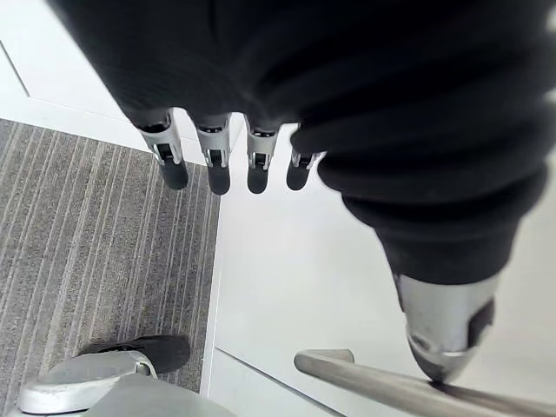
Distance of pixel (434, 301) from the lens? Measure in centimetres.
6.9 centimetres

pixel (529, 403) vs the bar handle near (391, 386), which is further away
the bar handle near (391, 386)

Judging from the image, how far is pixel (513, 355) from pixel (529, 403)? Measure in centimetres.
5.2 centimetres

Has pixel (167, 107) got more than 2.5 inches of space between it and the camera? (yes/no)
yes

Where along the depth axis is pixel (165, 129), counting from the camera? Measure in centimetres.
11.2 centimetres

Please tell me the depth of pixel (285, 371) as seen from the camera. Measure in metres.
0.242 metres

